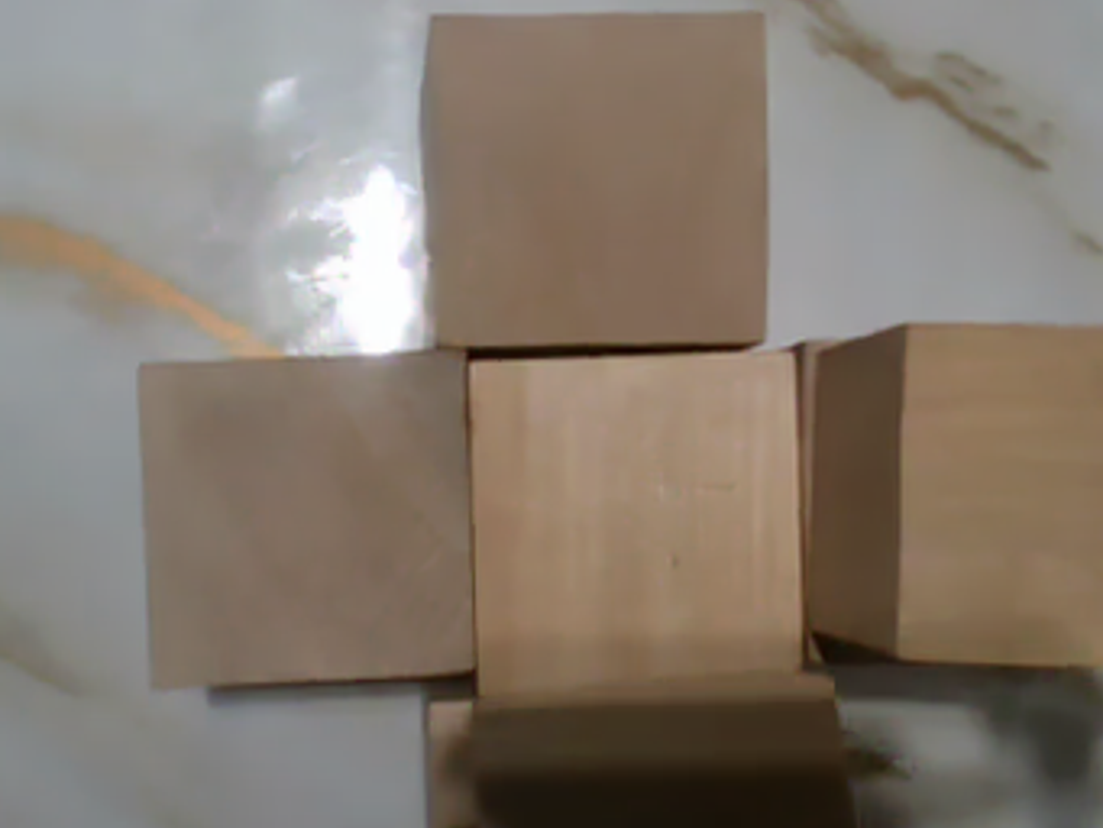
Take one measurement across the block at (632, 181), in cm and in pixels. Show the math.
True size ≈ 5.9 cm
Edges: (425, 181), (764, 181)
Size in the image = 764 - 425 = 339 px
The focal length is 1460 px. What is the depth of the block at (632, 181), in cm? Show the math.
Distance from the camera = focal length · true size / size in the image = 1460 · 5.9 / 339 = 25.4 cm
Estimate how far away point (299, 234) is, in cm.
31.6
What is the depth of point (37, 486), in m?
0.317
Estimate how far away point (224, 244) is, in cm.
31.6
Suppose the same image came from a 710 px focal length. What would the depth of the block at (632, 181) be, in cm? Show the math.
Distance from the camera = focal length · true size / size in the image = 710 · 5.9 / 339 = 12.4 cm
